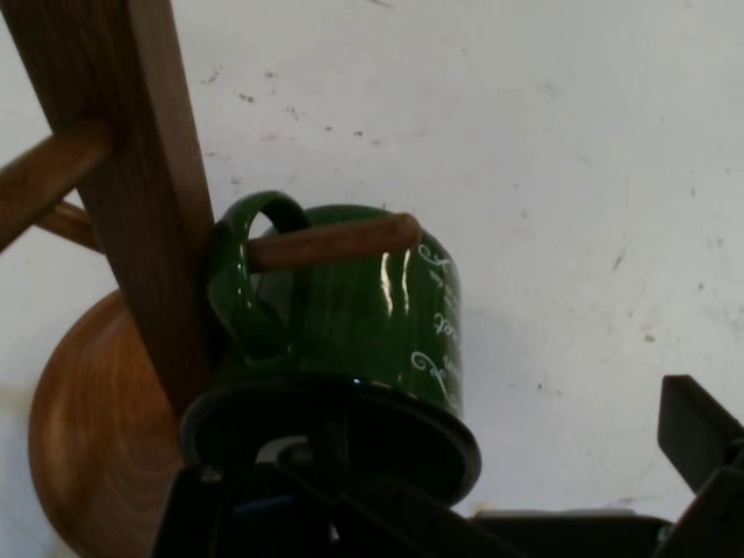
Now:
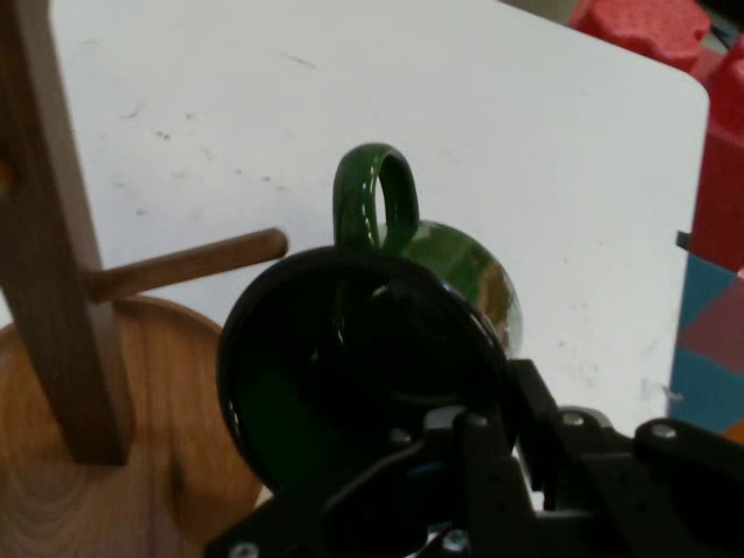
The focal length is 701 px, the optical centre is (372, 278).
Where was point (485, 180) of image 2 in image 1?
[591, 113]
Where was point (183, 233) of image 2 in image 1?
hidden
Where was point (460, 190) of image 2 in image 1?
[565, 126]
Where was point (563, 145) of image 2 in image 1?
[671, 67]
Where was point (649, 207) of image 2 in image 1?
out of view
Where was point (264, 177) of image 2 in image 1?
[355, 132]
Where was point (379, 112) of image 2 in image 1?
[467, 50]
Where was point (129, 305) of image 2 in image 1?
hidden
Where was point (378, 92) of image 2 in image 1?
[463, 28]
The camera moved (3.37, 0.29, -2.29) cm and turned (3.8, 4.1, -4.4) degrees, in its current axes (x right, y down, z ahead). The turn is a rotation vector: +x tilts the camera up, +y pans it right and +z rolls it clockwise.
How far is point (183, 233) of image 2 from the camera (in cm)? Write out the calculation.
Match in image 1: hidden, so can't triangulate
Depth by eye: about 41.3 cm
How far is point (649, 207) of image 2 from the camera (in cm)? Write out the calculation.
Match in image 1: out of view, so can't triangulate
Depth by eye: about 49.3 cm
